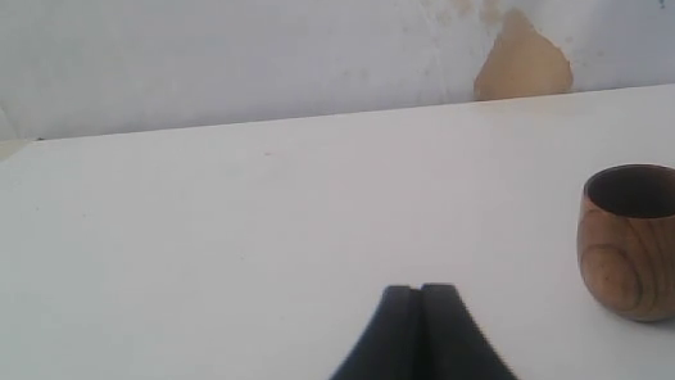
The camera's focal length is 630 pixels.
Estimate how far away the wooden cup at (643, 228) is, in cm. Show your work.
Real size ≈ 9.4 cm
Edge pixels: (643, 164), (643, 321)
Size in pixels = 321 - 164 = 157 px
Distance from the camera = focal length × real size / size in pixels = 630 × 9.4 / 157 = 37.7 cm
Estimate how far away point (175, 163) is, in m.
0.673
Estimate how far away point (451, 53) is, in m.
0.688
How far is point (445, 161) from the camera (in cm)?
59.7
